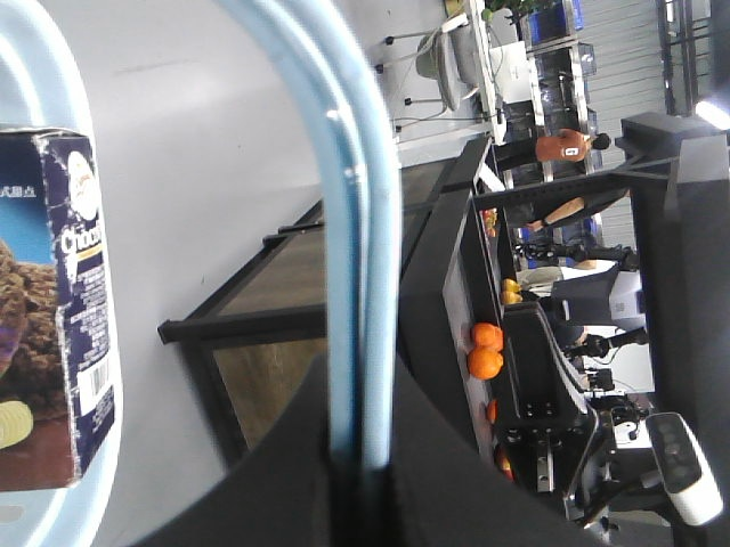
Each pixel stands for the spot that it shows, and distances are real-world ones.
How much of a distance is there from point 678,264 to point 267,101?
1469mm

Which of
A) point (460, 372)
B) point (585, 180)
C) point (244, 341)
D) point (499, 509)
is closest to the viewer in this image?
point (499, 509)

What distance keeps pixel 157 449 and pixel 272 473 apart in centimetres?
142.4

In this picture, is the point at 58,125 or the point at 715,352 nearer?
the point at 58,125

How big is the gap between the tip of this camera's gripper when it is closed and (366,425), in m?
0.04

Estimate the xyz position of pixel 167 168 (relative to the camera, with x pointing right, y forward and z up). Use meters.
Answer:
(-0.498, 1.535, 0.220)

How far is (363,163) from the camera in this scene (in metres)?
0.08

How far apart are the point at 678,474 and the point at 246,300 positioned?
4.212 ft

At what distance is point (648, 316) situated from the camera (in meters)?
1.62

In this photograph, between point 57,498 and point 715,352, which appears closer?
point 57,498

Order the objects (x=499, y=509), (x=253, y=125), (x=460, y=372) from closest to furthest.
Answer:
1. (x=499, y=509)
2. (x=460, y=372)
3. (x=253, y=125)

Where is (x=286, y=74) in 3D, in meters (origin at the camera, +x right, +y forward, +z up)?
(-0.009, 0.081, 0.025)

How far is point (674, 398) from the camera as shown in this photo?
5.628ft

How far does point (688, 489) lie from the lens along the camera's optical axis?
0.36 m

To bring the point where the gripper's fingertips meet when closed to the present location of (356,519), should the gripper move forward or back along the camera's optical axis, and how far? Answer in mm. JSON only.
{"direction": "back", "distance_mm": 40}

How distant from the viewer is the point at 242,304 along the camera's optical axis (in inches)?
60.14

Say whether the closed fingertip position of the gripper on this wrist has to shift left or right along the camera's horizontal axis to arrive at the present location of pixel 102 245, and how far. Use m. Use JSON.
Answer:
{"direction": "left", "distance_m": 0.107}

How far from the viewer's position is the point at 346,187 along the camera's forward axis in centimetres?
8.0

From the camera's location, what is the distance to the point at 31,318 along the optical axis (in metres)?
0.21

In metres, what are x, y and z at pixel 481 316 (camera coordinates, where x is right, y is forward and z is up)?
(0.407, 1.750, -0.209)

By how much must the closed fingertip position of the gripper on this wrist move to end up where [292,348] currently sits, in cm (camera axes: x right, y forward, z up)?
(-13.4, 118.0, -20.0)

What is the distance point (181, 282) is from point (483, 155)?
1.20 metres

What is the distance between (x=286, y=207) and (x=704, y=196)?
4.482 ft

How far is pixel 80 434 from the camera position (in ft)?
0.71

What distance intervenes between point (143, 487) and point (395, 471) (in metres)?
1.39

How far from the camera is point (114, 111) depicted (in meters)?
1.39

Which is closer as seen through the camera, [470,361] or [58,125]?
[58,125]
